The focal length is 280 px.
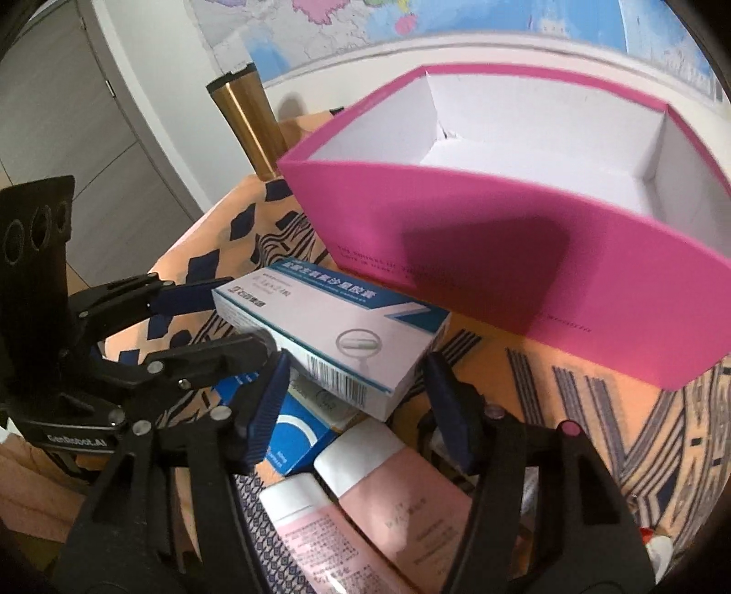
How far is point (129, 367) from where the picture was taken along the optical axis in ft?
0.267

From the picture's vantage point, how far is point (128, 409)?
68mm

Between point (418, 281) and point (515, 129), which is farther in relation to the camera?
point (515, 129)

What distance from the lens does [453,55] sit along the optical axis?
24.1 cm

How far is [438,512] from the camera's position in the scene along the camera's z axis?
8.5cm

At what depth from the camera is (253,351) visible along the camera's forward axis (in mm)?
112

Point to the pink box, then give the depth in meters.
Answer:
[503,256], 0.110 meters

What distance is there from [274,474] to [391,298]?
128 millimetres

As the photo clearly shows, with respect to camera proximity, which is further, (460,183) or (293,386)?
(293,386)

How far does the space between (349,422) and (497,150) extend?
310mm

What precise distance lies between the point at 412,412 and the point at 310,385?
0.057 metres

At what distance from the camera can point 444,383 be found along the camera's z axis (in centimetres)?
8.9

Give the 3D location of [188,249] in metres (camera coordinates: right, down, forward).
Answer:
(-0.244, -0.055, 0.358)

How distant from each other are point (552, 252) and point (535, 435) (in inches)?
2.69

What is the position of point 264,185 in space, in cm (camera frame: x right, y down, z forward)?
(-14.1, -16.0, 40.6)

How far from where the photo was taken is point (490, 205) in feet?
0.308

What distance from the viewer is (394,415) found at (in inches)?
5.61

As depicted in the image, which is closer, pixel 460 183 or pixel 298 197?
pixel 460 183
